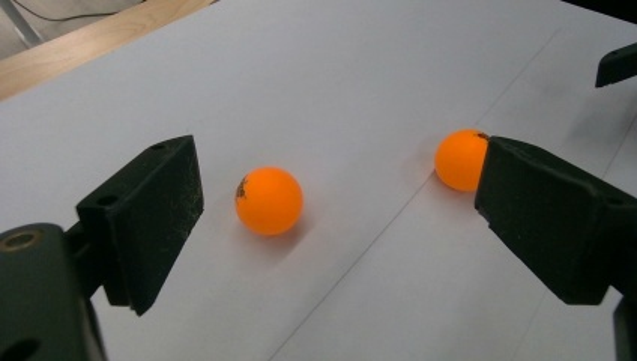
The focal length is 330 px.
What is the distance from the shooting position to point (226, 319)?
174mm

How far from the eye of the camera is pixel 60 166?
230 millimetres

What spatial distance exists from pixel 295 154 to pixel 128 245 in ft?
0.587

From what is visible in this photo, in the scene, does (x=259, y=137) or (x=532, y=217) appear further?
(x=259, y=137)

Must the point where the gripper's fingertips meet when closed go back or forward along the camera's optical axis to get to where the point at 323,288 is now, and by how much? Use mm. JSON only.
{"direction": "forward", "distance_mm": 77}

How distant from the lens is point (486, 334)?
173 millimetres

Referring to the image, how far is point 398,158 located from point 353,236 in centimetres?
7.3

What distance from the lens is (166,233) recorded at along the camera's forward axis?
78 mm

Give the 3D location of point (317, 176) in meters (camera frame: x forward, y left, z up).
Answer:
(0.229, 0.000, 0.003)

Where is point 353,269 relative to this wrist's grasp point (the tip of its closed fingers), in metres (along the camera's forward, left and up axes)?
(0.083, -0.016, -0.057)

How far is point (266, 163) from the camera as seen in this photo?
235 millimetres

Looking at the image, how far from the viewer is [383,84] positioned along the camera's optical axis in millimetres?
286

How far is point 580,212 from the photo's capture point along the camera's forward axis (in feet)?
0.213

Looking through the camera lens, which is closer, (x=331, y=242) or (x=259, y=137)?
(x=331, y=242)

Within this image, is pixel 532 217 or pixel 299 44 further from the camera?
pixel 299 44

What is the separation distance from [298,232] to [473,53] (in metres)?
0.255

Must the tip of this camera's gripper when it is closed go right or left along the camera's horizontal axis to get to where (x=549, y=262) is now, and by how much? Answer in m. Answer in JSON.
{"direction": "right", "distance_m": 0.047}

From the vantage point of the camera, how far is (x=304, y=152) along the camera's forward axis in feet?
0.790

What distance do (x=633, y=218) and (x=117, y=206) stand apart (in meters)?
0.098

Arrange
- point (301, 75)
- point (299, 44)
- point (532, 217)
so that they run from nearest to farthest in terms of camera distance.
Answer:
1. point (532, 217)
2. point (301, 75)
3. point (299, 44)

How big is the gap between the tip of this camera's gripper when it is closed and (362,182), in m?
0.122

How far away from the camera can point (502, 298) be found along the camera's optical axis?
18.4 cm

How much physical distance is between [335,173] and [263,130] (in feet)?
0.224

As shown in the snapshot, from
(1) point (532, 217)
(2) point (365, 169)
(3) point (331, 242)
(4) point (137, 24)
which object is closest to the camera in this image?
(1) point (532, 217)

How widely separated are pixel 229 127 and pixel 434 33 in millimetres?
235

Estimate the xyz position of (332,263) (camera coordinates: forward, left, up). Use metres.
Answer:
(0.193, -0.009, -0.049)

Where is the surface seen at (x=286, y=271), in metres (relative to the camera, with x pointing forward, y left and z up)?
(0.190, 0.019, -0.053)
